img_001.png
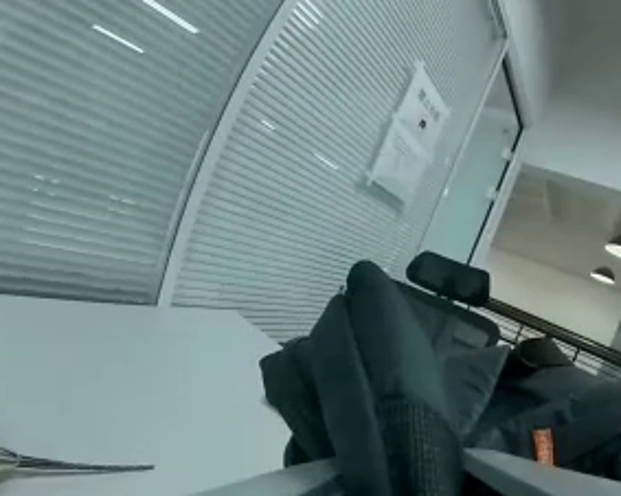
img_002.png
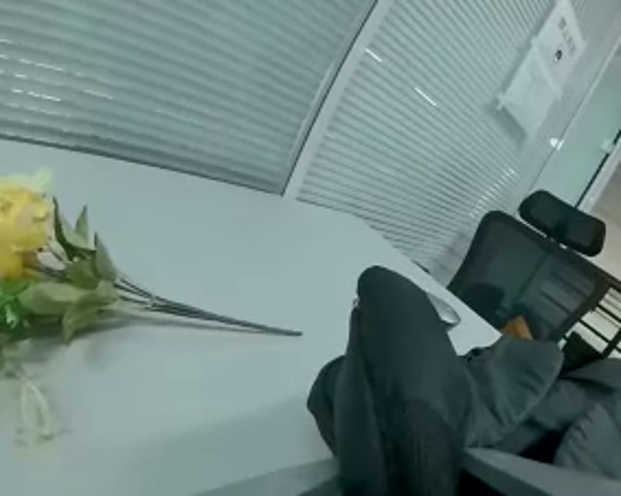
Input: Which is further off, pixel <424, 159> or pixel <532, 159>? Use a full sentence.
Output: From the camera's viewpoint, the farther of pixel <424, 159> and pixel <532, 159> is pixel <532, 159>.
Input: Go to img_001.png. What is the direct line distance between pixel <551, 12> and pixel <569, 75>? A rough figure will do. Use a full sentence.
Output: The Euclidean distance from pixel <551, 12> to pixel <569, 75> measures 0.67 metres.
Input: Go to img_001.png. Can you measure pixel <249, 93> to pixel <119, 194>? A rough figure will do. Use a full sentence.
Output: Measured point to point, pixel <249, 93> and pixel <119, 194> are 0.35 metres apart.
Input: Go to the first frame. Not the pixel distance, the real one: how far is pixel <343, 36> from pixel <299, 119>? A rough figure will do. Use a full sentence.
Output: The vector from pixel <343, 36> to pixel <299, 119> has a length of 0.27 metres.
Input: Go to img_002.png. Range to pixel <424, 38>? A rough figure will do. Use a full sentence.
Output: The scene depth at pixel <424, 38> is 0.70 metres.
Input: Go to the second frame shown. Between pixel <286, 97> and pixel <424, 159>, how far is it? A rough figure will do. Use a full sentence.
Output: Going straight from pixel <424, 159> to pixel <286, 97> covers 0.45 metres.
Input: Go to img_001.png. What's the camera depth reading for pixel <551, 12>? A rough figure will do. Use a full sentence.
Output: The distance between the camera and pixel <551, 12> comes out to 1.67 metres.
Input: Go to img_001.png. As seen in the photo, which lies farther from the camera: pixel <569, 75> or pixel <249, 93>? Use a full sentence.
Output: Between pixel <569, 75> and pixel <249, 93>, the one lying at greater depth is pixel <569, 75>.
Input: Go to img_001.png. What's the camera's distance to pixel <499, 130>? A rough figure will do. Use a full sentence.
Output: The range from the camera to pixel <499, 130> is 1.91 metres.
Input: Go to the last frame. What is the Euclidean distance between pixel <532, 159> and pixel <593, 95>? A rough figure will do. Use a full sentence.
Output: Taking depth into account, pixel <532, 159> and pixel <593, 95> are 0.60 metres apart.
